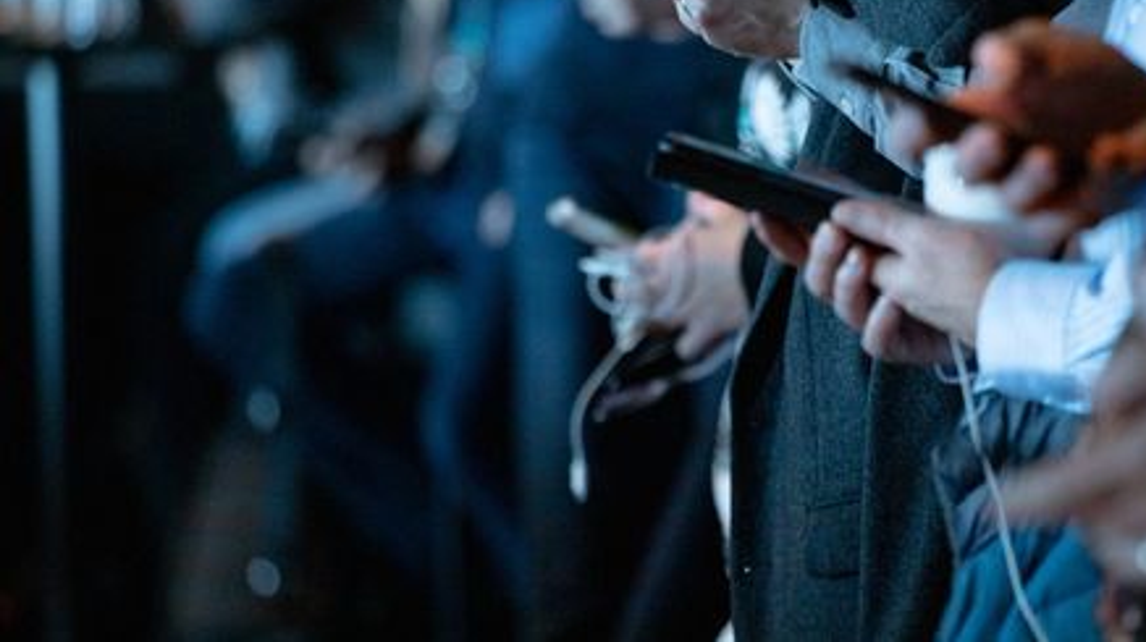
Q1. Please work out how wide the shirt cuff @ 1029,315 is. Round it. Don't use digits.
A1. eight centimetres

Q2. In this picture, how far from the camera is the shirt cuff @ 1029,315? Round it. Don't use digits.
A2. one hundred ninety-six centimetres

